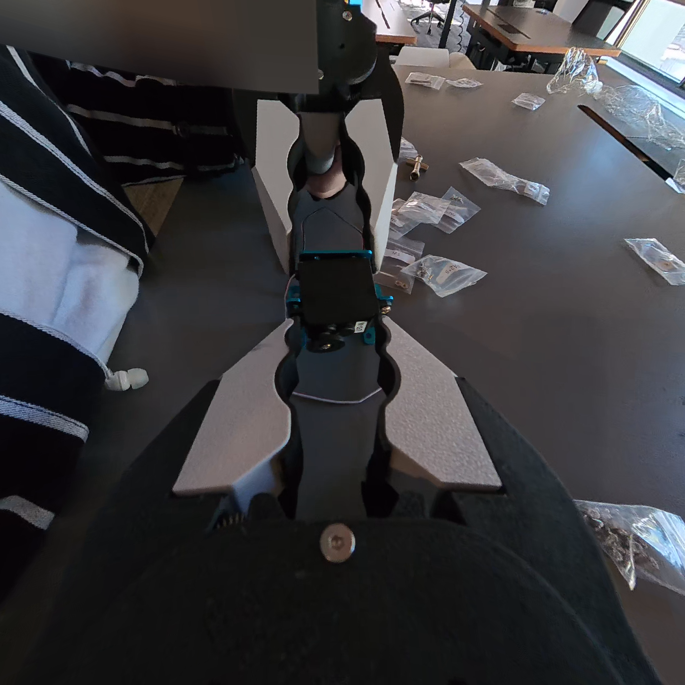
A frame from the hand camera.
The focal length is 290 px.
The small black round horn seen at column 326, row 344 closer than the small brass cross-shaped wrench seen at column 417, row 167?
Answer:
yes
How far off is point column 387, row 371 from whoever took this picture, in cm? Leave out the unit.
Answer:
10
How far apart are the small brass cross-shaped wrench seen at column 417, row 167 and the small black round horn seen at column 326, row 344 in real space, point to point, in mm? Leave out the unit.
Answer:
283
